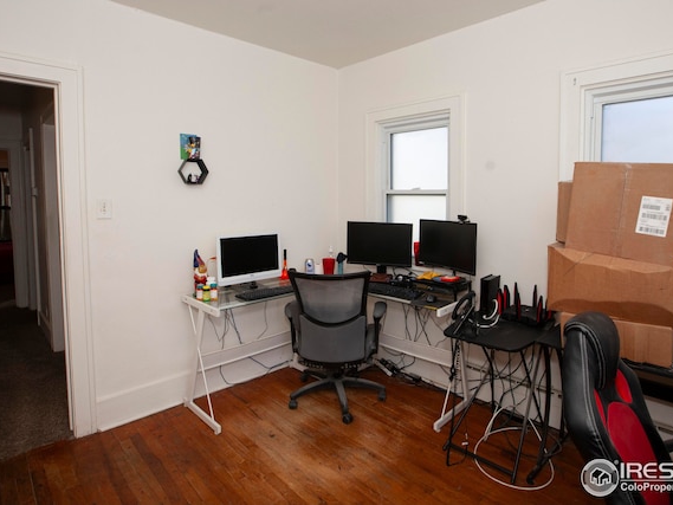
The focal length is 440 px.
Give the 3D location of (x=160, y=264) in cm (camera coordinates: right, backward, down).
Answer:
(-119, -299, 8)

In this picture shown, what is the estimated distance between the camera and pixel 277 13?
9.18ft

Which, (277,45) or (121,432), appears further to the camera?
(277,45)

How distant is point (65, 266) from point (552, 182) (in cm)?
296

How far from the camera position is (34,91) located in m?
4.34

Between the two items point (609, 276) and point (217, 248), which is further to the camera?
point (217, 248)

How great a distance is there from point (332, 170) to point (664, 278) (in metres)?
2.73

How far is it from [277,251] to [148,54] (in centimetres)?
158

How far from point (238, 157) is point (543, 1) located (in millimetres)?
2253

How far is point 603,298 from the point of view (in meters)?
2.00

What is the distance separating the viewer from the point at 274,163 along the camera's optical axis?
140 inches

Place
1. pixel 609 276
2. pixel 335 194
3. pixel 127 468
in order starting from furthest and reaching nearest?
pixel 335 194, pixel 127 468, pixel 609 276

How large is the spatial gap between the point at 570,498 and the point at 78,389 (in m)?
2.80

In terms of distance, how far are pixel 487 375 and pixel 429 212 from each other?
1.31 m

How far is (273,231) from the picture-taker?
11.8 ft

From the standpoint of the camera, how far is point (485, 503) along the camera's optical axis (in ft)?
6.84

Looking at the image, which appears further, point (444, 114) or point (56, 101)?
point (444, 114)

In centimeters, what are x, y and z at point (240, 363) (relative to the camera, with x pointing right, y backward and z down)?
(-75, -348, 88)

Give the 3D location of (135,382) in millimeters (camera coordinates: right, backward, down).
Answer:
(-1332, -2942, 863)

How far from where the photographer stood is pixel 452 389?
3.22m

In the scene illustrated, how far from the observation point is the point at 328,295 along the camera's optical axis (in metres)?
2.80

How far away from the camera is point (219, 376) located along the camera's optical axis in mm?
3370

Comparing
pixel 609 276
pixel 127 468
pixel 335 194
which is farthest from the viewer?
pixel 335 194
